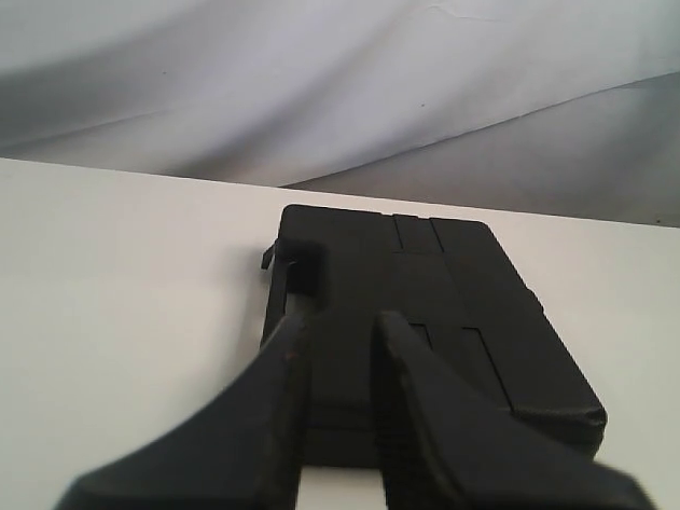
Between the case @ (446,311) and the point at (654,298), which is at greater depth? Answer in JSON. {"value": "point at (654,298)"}
So how far away from us is the point at (283,120) in this picture, in m? Answer in JSON. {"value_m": 0.917}
In this picture, how far from the camera is the point at (178,345), in m? Answer in JSON. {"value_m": 0.412}
Estimate the distance from the camera to the point at (388,72). (in m) Answer in JSON. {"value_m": 0.888}
Quick sanity check: the point at (297,202) more than 0.86m out from the camera? Answer in JSON. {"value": false}
Between the point at (364,429) and the point at (654,298), what's the distance, in m? Answer in JSON. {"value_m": 0.393}
Which object, the point at (129,204) or the point at (364,429), has more distance to the camera? Answer in JSON. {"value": "point at (129,204)"}
